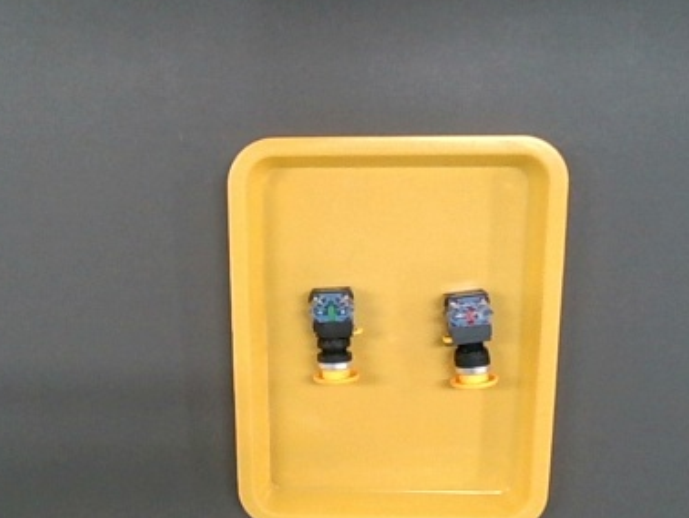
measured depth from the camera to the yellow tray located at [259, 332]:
59.2 cm
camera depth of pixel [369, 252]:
59.4 cm
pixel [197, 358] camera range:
61.1 cm
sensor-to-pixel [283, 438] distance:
61.5 cm
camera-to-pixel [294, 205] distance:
58.9 cm
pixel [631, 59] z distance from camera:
57.5 cm
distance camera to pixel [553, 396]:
58.0 cm
